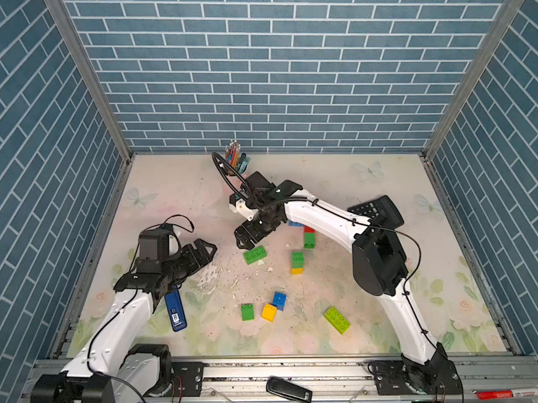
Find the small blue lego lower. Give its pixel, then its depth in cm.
(279, 299), 83.9 cm
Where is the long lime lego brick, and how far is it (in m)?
(334, 316), 0.836 m
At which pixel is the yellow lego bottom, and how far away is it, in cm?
(269, 312), 83.7 cm
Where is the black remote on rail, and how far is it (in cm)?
(280, 386), 71.3 cm
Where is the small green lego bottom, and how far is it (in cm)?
(247, 309), 83.8 cm
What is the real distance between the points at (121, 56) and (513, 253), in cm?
124.5
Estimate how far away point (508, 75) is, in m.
0.872
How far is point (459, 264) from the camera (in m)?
0.962
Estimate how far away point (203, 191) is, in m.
1.119
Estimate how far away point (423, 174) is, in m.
1.180
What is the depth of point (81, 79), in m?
0.979
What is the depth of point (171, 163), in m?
1.208
